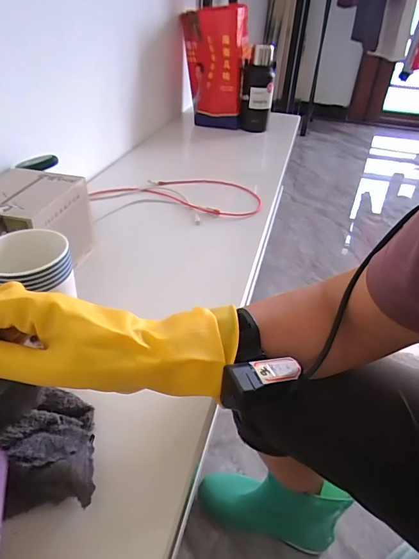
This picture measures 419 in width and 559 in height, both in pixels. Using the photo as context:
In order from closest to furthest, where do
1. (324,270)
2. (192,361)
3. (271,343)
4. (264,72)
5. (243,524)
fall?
(192,361) < (271,343) < (243,524) < (264,72) < (324,270)

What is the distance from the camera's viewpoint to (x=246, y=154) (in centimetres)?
125.2

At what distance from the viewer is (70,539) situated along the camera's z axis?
1.083 feet

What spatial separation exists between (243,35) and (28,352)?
1302mm

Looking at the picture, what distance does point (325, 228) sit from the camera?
5.371ft

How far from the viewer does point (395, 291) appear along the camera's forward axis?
0.917ft

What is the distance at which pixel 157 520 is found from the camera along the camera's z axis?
1.180 feet

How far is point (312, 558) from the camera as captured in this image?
2.103 feet

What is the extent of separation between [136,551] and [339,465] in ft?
0.712

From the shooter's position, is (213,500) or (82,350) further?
(213,500)

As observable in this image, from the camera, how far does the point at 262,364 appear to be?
300 millimetres

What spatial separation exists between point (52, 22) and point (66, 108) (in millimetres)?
368

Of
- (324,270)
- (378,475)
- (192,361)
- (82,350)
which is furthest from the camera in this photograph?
(324,270)

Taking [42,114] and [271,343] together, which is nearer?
[271,343]

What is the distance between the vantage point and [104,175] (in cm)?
100.0

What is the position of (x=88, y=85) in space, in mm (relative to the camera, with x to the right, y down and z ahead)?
(-459, -736, 1419)

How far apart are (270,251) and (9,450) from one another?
1213mm

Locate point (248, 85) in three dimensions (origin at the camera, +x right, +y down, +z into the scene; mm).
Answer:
(129, -634, 1221)

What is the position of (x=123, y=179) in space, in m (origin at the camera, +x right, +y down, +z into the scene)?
(-0.240, -0.279, 1.040)

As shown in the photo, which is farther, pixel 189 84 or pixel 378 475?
pixel 189 84

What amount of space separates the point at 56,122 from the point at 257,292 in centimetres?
107.7

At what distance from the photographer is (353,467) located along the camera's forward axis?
389 mm

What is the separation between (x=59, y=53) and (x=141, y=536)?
4.736 ft
